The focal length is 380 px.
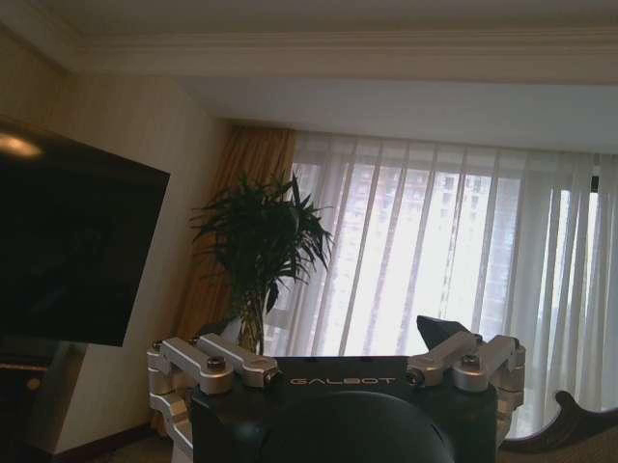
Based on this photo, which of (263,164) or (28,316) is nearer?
(28,316)

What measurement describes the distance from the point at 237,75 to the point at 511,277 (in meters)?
1.97

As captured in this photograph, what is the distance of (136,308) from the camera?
2.26 meters

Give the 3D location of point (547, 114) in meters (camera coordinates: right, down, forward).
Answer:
(1.155, -0.593, 1.846)

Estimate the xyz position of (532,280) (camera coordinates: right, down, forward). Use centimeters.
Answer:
(131.9, 26.8, 224.8)

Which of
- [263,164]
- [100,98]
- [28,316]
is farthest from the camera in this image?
[263,164]

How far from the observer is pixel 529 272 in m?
2.26

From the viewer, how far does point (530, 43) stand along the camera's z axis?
162.0 centimetres

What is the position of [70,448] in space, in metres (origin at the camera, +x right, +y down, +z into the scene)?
(-1.266, 1.122, 1.981)

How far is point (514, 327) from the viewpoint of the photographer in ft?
7.24

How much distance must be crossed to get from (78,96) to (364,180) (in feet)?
6.27

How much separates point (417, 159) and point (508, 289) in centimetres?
101.3

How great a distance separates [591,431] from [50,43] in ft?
10.94

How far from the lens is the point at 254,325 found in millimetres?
1955

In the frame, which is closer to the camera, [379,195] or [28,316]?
[28,316]

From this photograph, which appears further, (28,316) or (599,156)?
(599,156)

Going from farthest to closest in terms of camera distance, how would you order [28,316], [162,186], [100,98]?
[100,98] > [162,186] > [28,316]

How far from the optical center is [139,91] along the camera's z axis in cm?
223.3

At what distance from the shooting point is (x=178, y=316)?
2618mm

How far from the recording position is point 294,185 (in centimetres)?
202.6

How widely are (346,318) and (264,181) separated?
1.09 m

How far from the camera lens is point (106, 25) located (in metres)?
2.21

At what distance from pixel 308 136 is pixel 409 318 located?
57.95 inches
